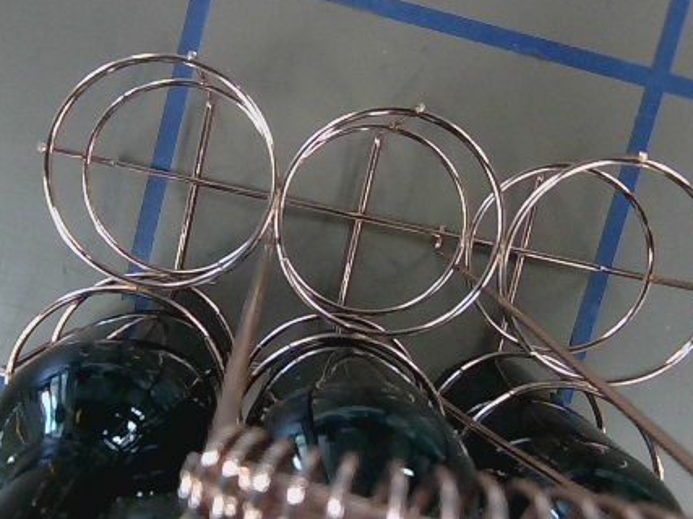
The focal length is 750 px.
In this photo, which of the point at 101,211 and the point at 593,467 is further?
the point at 101,211

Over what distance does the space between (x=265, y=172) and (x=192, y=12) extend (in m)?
0.088

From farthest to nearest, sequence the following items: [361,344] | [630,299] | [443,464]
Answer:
[630,299] → [361,344] → [443,464]

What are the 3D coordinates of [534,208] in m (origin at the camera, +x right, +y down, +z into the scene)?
(0.098, -0.027, 0.397)

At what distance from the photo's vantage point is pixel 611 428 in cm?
39.0

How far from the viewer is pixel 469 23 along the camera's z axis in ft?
1.278

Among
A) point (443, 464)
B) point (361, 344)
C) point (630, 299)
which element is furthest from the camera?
point (630, 299)

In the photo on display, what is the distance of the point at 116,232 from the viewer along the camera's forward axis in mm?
388

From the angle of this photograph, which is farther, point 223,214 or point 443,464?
point 223,214

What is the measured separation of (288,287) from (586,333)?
0.162 meters

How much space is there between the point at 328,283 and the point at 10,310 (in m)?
0.169

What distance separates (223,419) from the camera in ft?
0.778

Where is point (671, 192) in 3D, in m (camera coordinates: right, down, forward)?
(0.170, -0.035, 0.404)

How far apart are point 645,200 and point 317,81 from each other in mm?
183

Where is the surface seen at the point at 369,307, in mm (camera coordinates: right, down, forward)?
(12, 25, 398)

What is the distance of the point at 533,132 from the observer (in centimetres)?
39.6

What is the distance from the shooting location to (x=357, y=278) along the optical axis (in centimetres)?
39.6

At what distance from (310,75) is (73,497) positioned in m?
0.259

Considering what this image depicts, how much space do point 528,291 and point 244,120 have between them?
0.174 metres

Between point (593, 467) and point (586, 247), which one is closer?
point (593, 467)

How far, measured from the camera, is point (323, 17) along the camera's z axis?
384mm

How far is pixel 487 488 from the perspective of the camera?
0.130 m

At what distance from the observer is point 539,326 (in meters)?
0.400
